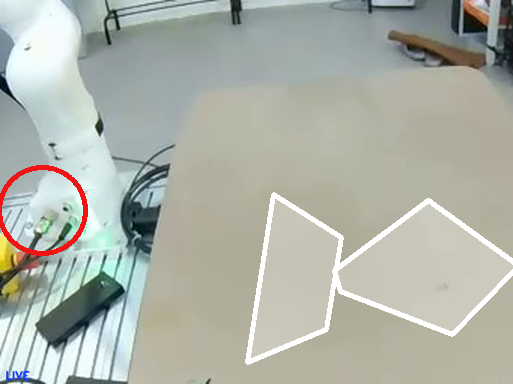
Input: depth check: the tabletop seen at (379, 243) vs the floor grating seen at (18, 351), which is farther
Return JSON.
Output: {"value": "floor grating"}
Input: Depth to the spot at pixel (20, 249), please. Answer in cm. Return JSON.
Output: {"value_cm": 98.5}
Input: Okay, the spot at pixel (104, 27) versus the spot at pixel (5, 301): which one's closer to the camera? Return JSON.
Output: {"value": "spot at pixel (5, 301)"}
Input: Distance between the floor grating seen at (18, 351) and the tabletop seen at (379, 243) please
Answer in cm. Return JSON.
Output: {"value_cm": 58.1}
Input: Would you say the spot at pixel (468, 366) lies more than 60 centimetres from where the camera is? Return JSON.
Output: {"value": false}
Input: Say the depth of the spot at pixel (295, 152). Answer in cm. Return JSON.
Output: {"value_cm": 85.5}
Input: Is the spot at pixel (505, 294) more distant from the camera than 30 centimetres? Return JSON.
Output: {"value": true}
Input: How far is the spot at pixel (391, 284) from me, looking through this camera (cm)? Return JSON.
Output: {"value_cm": 60.5}
